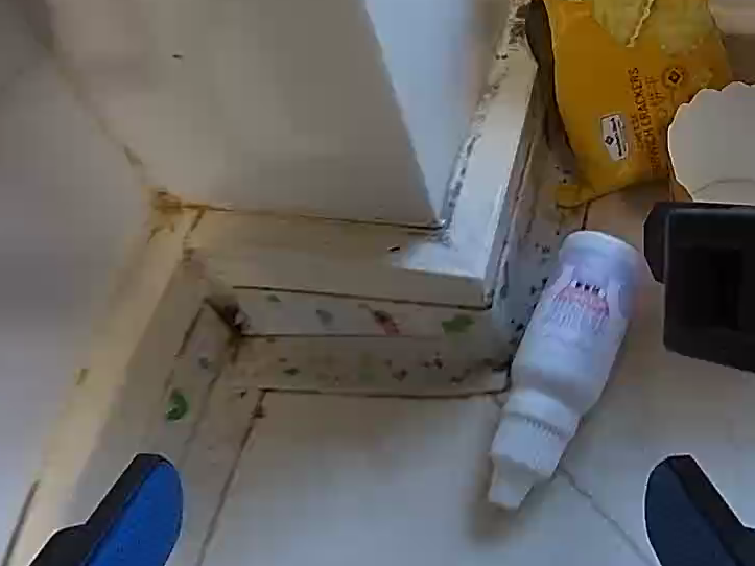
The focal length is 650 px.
> To tow the small white bottle at pixel (x=566, y=351) toward the nearer side edge of the picture, do you pull it left?
1: yes
2: no
2
> Sweeping your eyes across this photo in one direction, from which side, right or left, should you start so that the small white bottle at pixel (x=566, y=351) is seen before the speckled skirting?
1: left
2: right
2
